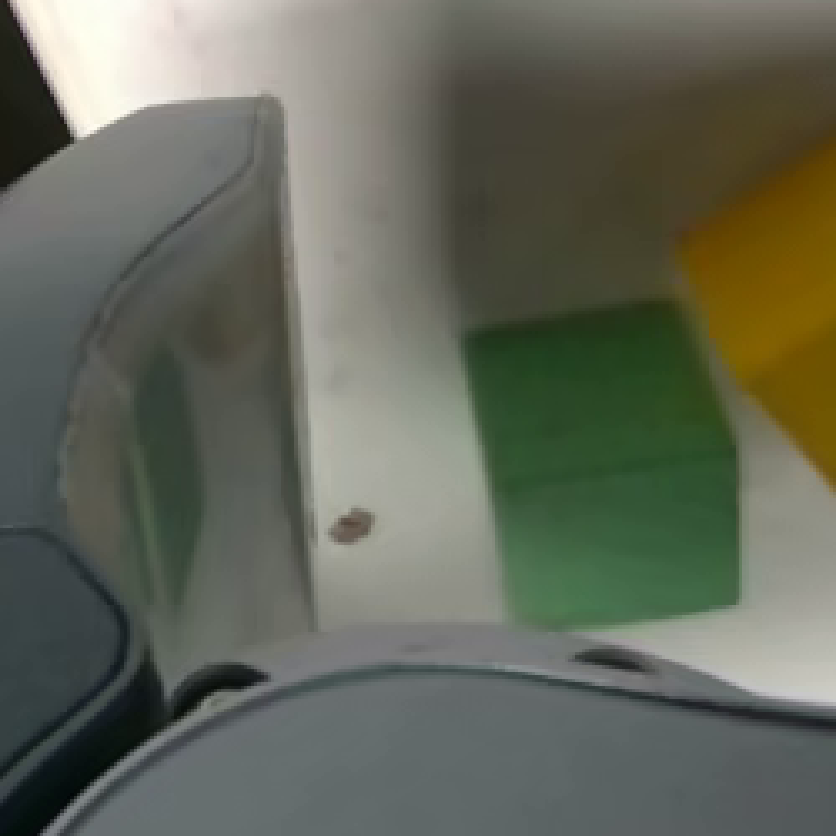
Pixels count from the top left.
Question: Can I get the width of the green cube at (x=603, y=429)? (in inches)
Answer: 1.5 in.

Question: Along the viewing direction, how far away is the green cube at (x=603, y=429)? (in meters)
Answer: 0.216 m.

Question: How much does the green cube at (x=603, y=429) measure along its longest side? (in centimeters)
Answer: 5.4 cm.

